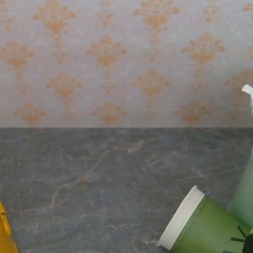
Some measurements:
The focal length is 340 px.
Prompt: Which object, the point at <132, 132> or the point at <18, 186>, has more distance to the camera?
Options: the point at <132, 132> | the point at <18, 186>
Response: the point at <132, 132>

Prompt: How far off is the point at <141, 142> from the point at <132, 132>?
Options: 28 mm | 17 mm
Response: 28 mm

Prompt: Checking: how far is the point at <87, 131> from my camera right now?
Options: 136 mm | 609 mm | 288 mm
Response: 609 mm

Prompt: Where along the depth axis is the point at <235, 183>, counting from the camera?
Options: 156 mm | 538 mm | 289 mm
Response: 538 mm

